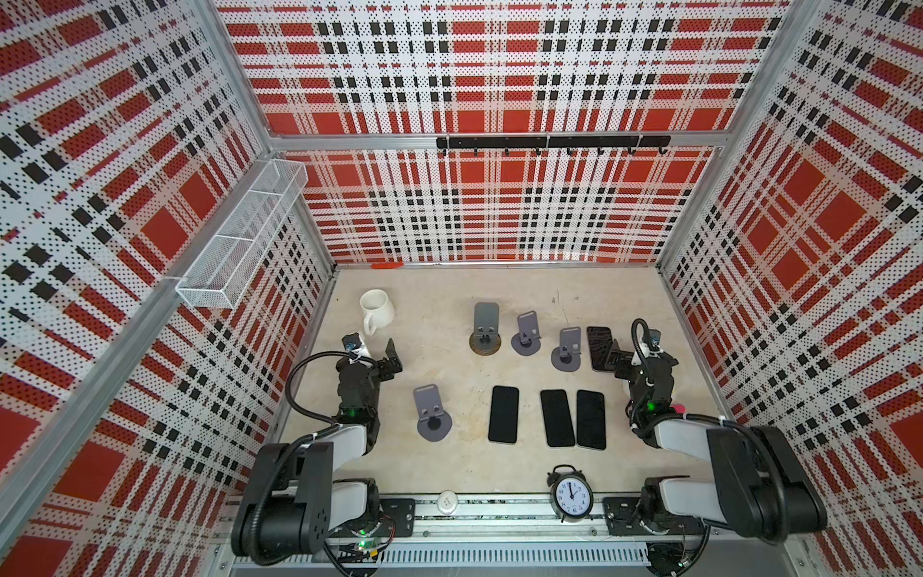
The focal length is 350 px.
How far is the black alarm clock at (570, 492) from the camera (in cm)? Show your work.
Real span ≈ 9.2 cm
Edge pixels: (550, 497), (591, 487)
Span in the image = sqrt((591 - 550)^2 + (497 - 487)^2) = 42 px
Depth = focal length * real span / span in the image = 350 * 9.2 / 42 = 76.7 cm
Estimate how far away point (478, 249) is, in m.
1.27
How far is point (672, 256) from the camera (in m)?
1.20
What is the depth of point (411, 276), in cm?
122.1
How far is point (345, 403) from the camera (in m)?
0.68
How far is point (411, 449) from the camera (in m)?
0.84
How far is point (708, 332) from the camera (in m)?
1.04
